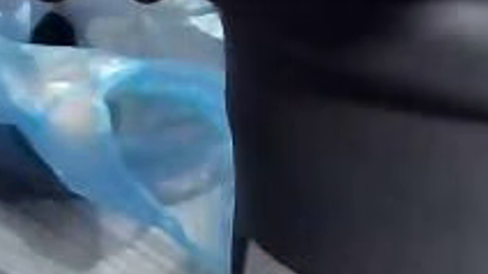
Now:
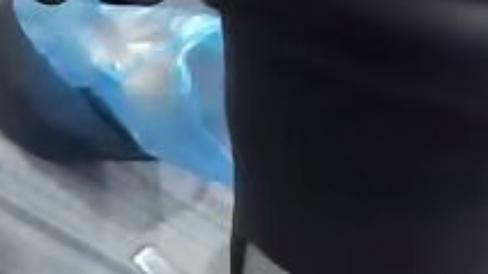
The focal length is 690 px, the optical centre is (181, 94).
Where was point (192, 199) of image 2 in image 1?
[132, 237]
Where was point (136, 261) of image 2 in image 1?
out of view
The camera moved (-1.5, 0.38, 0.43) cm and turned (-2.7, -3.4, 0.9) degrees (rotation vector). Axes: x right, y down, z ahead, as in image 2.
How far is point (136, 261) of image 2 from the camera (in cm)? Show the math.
In image 1: out of view, so can't triangulate
Depth by eye ≈ 67.2 cm
